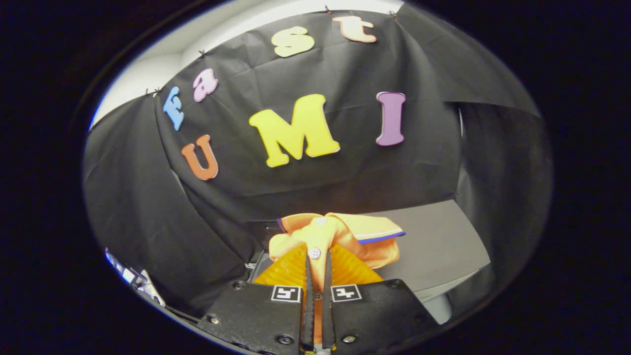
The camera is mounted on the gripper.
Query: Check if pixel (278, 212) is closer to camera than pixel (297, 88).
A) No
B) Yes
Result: A
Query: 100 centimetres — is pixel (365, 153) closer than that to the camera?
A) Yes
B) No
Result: A
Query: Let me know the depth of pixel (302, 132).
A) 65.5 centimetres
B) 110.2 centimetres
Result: A
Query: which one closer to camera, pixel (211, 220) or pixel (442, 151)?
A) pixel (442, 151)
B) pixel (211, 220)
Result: A
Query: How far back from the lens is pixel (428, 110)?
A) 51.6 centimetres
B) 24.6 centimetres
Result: A
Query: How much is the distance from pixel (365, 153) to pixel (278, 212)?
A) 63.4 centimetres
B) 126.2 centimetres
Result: A
